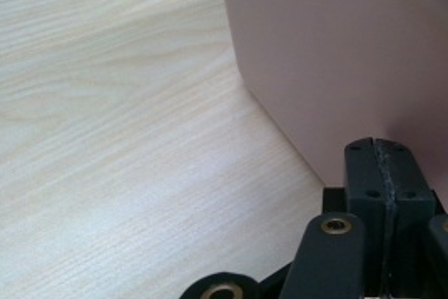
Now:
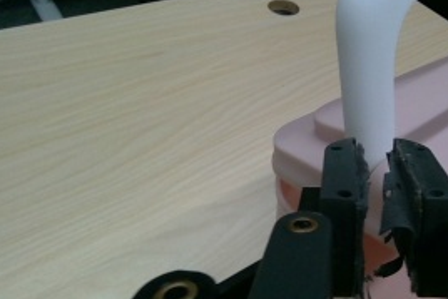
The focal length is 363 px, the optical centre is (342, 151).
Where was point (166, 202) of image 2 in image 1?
[125, 23]
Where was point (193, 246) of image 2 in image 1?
[157, 78]
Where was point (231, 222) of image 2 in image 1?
[216, 53]
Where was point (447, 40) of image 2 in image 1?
out of view
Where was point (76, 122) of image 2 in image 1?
out of view
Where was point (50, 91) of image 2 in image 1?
out of view
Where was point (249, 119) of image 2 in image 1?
out of view
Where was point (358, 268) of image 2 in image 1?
on the gripper
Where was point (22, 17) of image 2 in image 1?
out of view
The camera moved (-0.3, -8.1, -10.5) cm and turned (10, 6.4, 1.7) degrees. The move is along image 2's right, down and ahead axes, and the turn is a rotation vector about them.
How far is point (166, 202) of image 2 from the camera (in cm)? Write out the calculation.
Same point in image 1: (125, 23)
Lens distortion: small
Without the rotation = (125, 23) rotated by (-10, -6.4, -1.7) degrees = (74, 91)
Parallax in y = 91 − 202 = -111 px
Pixels from centre = 91 − 151 = -60 px
Depth = (focal length × move down − pixels from centre × move ahead) / parallax = (363 × (-8.1) − (-60) × (-10.5)) / (-111) = (-2940.3 − 630) / (-111) = -3570.3 / (-111) = 32.2 cm
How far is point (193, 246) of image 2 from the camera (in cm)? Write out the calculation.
Same point in image 1: (157, 78)
Lens distortion: small
Without the rotation = (157, 78) rotated by (-10, -6.4, -1.7) degrees = (105, 146)
Parallax in y = 146 − 246 = -100 px
Pixels from centre = 146 − 151 = -5 px
Depth = (focal length × move down − pixels from centre × move ahead) / parallax = (363 × (-8.1) − (-5) × (-10.5)) / (-100) = (-2940.3 − 52.5) / (-100) = -2992.8 / (-100) = 29.9 cm
